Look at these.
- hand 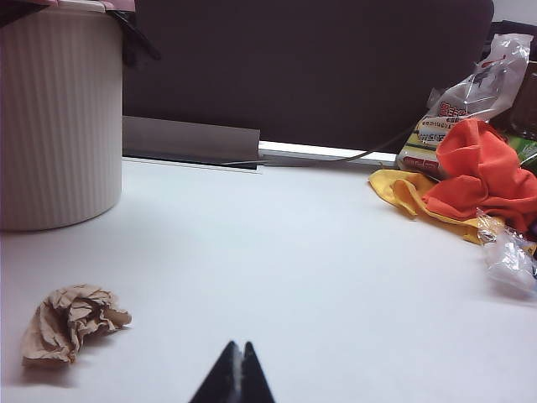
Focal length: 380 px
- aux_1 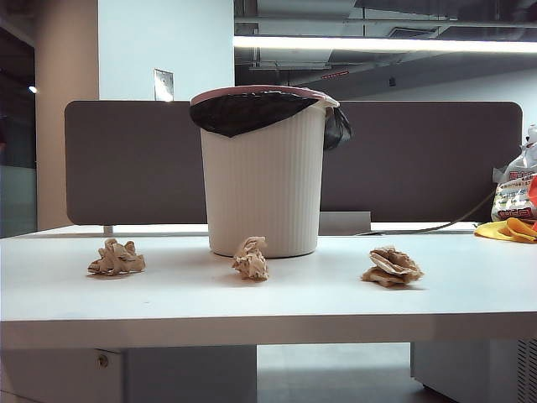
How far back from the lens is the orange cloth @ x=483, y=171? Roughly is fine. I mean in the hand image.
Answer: ~23 inches
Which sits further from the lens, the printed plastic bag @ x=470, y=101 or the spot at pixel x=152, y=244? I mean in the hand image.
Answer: The printed plastic bag @ x=470, y=101
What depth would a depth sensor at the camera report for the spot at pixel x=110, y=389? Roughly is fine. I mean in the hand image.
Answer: ~11 inches
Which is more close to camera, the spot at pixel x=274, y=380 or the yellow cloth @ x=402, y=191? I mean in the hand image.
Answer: The spot at pixel x=274, y=380
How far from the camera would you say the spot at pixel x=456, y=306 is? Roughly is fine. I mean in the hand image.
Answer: ~16 inches
